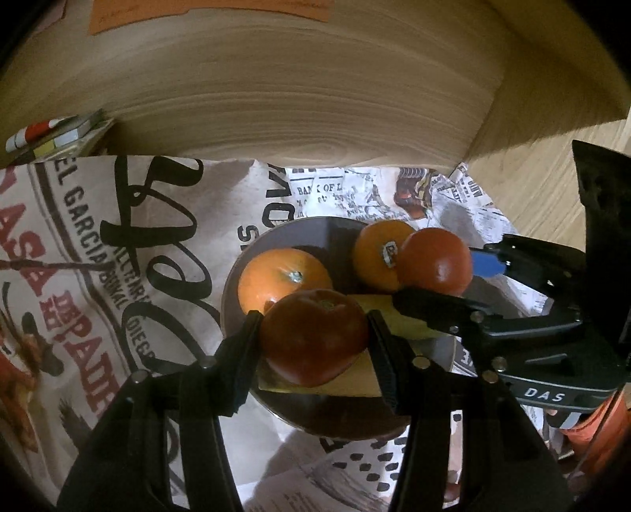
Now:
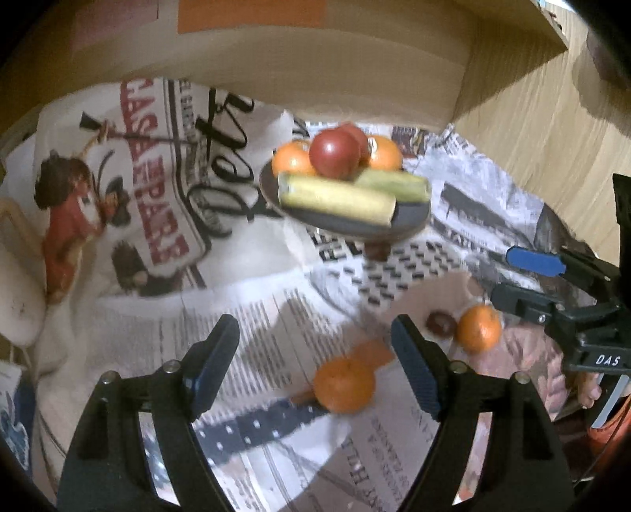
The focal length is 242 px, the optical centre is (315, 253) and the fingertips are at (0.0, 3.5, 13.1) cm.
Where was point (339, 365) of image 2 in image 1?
out of view
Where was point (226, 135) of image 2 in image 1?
[159, 229]
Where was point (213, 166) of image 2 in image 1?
[150, 275]
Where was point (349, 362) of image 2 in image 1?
out of view
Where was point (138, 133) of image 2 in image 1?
[26, 260]
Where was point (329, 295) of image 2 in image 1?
[336, 490]
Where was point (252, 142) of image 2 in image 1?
[205, 223]
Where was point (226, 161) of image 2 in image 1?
[167, 263]
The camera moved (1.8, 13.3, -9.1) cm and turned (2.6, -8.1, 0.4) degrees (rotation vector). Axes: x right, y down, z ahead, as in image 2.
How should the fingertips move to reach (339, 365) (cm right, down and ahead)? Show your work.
Match in image 1: out of view, so can't triangulate
Depth by eye ≈ 11.9 cm
Right of the camera ≈ 1.3 cm
Down from the camera ≈ 6.0 cm
Offset = (right, down, depth) − fingertips = (1.3, 6.0, 11.9) − (0.0, 3.5, 13.1) = (1.3, 2.5, -1.2) cm
If I closed now, would that point be between the fingertips? no
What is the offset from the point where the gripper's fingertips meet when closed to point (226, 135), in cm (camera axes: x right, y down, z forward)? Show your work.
Match in image 1: (159, 229)
Lens distortion: too large to triangulate
Depth by eye ≈ 25.2 cm
Right of the camera ≈ -10.7 cm
Down from the camera ≈ -14.2 cm
Offset = (right, down, depth) − fingertips = (-10.7, -14.2, 25.2) − (0.0, 3.5, 13.1) = (-10.7, -17.7, 12.1) cm
If I closed now, would that point be between the fingertips? no
